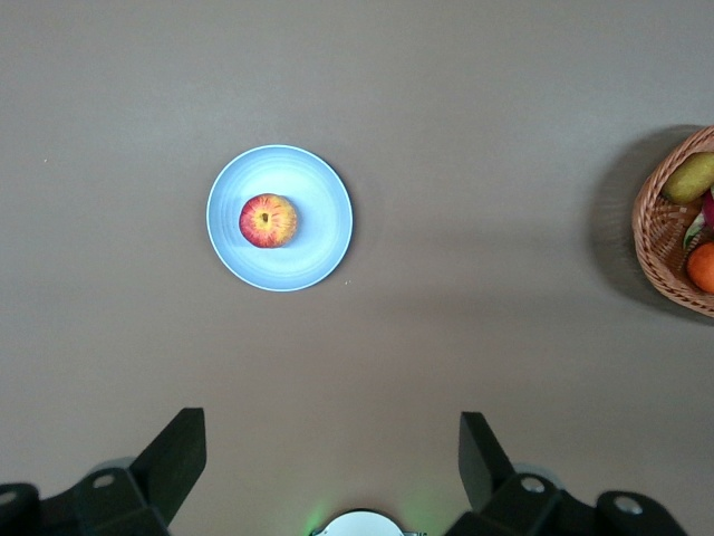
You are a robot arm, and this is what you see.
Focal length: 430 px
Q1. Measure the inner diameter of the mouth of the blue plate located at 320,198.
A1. 18.6 centimetres

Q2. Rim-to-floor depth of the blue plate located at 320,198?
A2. 1.6 centimetres

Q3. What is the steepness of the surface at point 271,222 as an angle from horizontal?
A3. 6 deg

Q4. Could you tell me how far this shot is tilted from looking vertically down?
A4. 12 deg

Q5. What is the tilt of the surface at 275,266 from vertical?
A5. 77 deg

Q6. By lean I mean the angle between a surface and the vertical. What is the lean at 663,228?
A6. 86 deg

